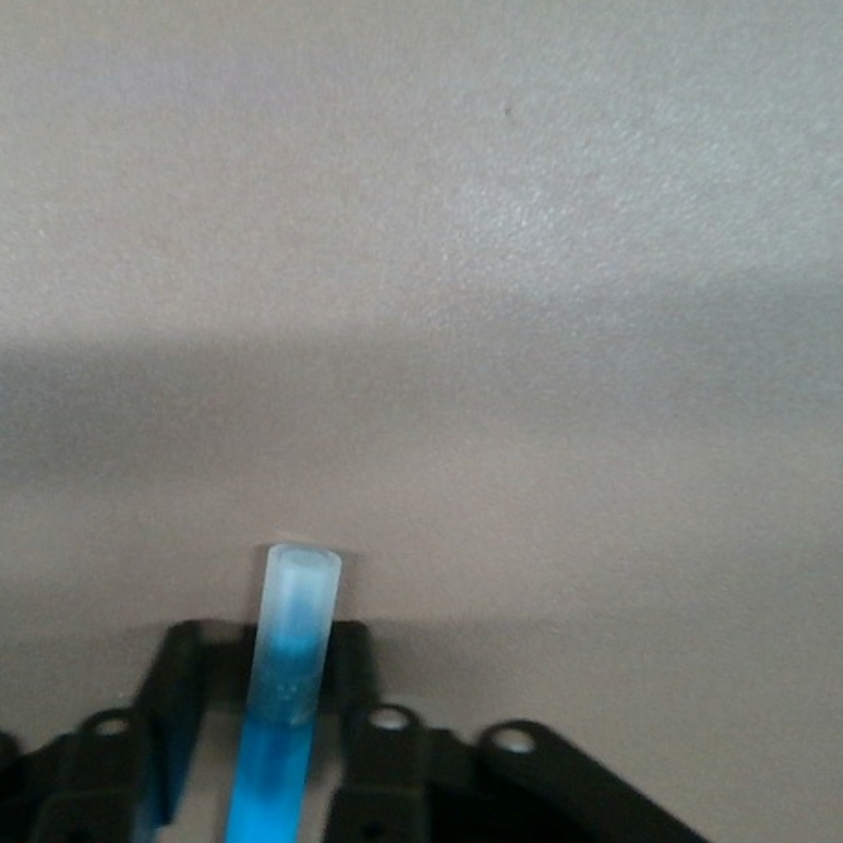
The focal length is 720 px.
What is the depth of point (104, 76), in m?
0.140
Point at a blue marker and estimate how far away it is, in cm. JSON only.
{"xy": [301, 570], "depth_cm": 14.4}
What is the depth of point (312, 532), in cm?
15.2
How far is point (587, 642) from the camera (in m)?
0.155
